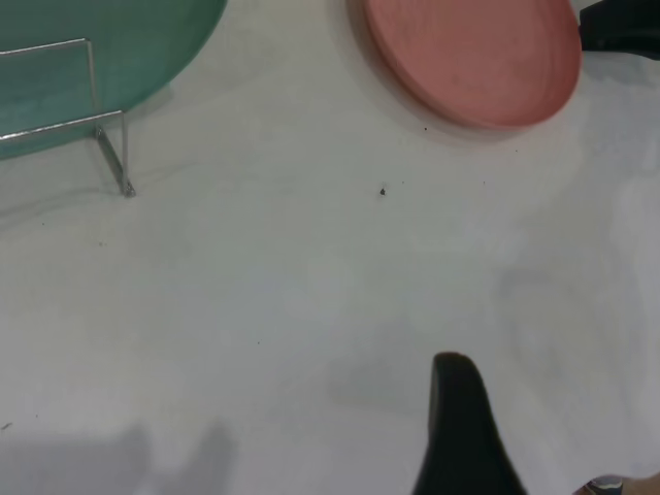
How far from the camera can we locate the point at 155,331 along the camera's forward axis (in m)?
0.35

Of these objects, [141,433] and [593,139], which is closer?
[141,433]

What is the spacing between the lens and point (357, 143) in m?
0.43

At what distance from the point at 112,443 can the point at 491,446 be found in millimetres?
277

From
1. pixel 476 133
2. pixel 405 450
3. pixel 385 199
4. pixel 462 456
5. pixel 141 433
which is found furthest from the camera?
pixel 476 133

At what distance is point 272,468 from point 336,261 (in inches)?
5.12

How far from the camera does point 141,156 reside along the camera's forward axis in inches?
14.57

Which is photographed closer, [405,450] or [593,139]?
[405,450]

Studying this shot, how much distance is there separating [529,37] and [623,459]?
0.34 m

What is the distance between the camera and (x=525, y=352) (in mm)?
443

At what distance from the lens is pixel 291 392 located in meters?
0.37

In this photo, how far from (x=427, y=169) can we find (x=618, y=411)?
223mm

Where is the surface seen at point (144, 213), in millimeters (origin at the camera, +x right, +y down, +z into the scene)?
(-110, -24, 362)

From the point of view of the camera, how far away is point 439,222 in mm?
444

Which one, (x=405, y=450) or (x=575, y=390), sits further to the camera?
(x=575, y=390)

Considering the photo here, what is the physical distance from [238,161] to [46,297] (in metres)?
0.14

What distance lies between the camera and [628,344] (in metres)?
0.48

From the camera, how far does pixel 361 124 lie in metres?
0.44

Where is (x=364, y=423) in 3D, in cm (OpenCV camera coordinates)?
(1.7, 10.1, 38.1)

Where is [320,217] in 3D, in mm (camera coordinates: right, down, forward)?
(-11, -25, 407)

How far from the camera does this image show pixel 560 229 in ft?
1.60

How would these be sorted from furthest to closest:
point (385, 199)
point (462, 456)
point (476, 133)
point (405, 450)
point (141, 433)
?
point (476, 133), point (385, 199), point (405, 450), point (141, 433), point (462, 456)

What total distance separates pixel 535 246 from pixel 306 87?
0.673 ft
